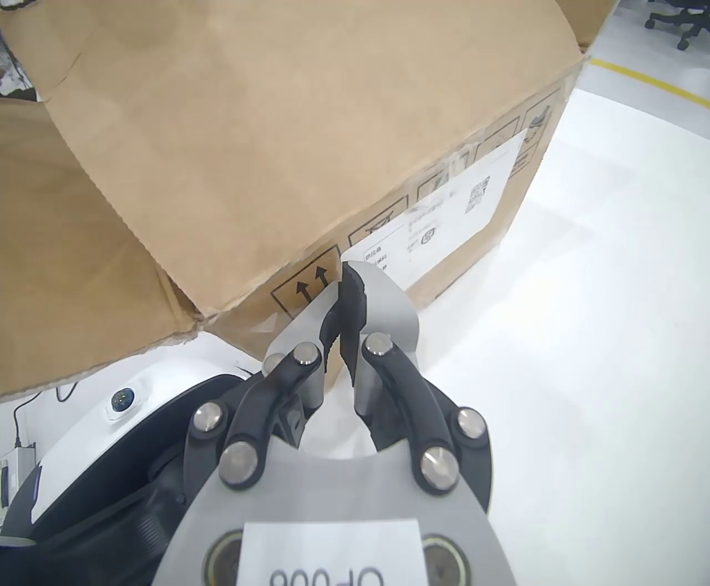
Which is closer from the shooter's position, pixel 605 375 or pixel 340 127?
pixel 340 127

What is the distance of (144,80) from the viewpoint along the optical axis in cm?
8.4

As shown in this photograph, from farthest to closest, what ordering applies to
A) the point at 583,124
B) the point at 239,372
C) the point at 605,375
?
the point at 239,372 > the point at 583,124 > the point at 605,375

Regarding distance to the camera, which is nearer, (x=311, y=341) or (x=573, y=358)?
(x=311, y=341)

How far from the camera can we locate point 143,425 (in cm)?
51.4

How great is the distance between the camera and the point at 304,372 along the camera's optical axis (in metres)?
0.082

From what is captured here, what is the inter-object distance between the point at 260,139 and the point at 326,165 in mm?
24

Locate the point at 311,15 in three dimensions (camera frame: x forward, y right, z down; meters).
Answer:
(0.093, -0.011, -0.103)

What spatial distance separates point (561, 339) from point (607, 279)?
0.079 m

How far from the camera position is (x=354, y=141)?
0.098m

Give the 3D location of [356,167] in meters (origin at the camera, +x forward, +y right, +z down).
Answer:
(0.098, 0.006, -0.045)

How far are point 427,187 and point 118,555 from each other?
0.746 meters

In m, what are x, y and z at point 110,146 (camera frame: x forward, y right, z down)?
(0.084, -0.076, -0.047)

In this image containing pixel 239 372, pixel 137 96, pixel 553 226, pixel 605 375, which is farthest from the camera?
pixel 239 372

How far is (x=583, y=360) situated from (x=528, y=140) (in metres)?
0.174

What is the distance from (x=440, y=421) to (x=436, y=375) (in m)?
0.167

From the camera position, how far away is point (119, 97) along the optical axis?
3.27 inches

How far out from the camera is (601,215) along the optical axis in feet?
0.826

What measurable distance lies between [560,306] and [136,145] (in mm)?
301

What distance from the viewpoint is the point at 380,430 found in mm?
80

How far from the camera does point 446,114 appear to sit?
10.4 cm

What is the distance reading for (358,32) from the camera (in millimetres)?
96

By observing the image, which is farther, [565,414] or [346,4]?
[565,414]
